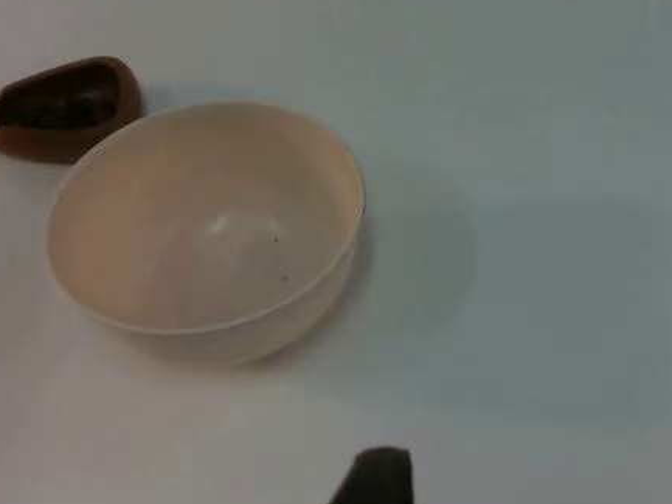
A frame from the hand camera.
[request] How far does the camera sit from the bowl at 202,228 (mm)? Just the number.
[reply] 508
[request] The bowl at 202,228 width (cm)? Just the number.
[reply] 14.2
